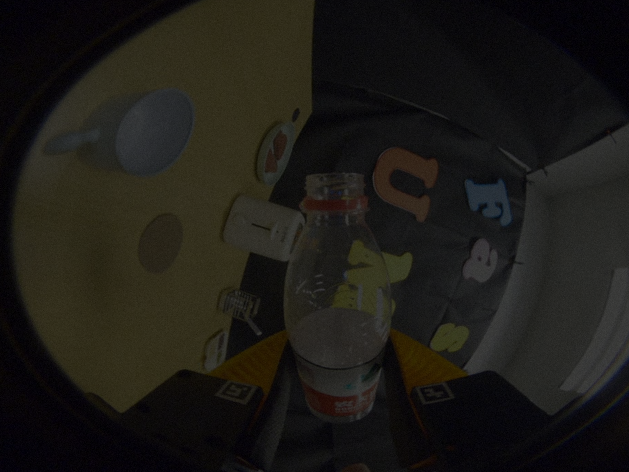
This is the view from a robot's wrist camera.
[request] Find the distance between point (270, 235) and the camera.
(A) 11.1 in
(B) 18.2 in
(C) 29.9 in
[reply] B
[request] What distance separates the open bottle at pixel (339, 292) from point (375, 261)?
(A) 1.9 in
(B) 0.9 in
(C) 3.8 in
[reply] B
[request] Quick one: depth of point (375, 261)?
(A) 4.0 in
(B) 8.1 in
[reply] A
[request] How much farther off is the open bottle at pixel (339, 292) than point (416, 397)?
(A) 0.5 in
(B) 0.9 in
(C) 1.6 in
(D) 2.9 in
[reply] C
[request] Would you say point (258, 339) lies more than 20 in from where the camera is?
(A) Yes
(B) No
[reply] A
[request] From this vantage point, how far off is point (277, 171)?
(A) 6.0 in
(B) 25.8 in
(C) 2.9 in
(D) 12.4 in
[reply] B
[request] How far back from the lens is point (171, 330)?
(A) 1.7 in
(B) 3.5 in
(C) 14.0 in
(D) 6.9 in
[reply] C
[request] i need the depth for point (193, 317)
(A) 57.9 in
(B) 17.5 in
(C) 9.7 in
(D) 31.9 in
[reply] B
